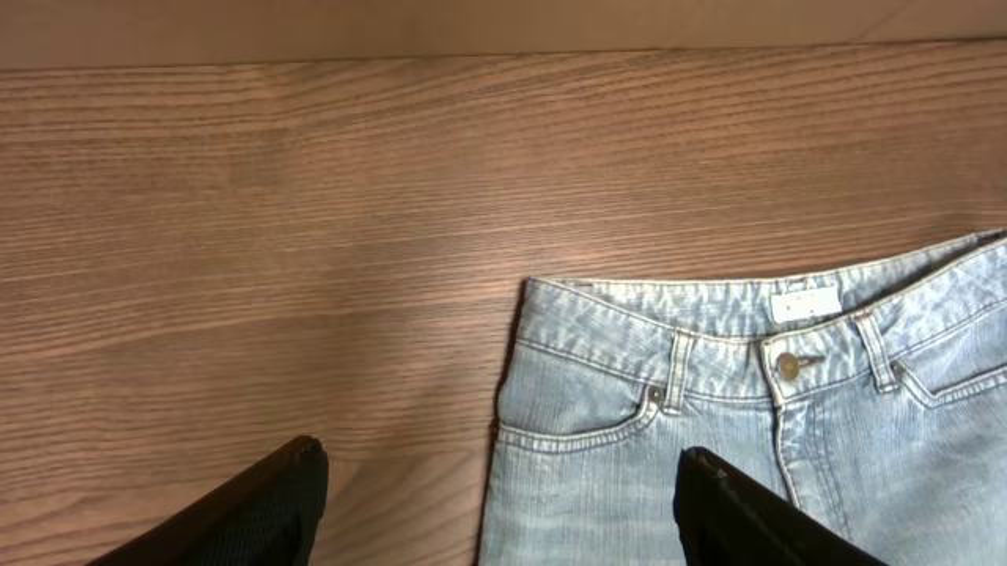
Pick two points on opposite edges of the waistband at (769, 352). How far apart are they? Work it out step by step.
True size ≈ 8.0 cm
Endpoints: (761, 278), (774, 399)
Size in pixels = √((774 − 761)² + (399 − 278)²) = 122 px
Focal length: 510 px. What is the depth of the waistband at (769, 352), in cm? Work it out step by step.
Distance from the camera = focal length × true size ÷ size in pixels = 510 × 8.0 ÷ 122 = 33.4 cm
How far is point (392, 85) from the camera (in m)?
0.33
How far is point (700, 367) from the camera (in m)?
0.33
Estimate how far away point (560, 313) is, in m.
0.33
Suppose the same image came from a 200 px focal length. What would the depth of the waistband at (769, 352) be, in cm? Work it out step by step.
Distance from the camera = focal length × true size ÷ size in pixels = 200 × 8.0 ÷ 122 = 13.1 cm
